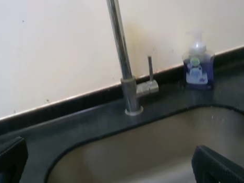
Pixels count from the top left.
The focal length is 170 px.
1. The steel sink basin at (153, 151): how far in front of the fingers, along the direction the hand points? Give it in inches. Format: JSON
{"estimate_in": 5.0}
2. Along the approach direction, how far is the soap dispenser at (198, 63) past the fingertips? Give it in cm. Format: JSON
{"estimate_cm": 30.9}
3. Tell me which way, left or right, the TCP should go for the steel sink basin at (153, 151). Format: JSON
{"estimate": "right"}
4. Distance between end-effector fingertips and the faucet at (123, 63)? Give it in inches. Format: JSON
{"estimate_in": 11.1}
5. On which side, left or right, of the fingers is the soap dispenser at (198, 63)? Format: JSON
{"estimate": "right"}
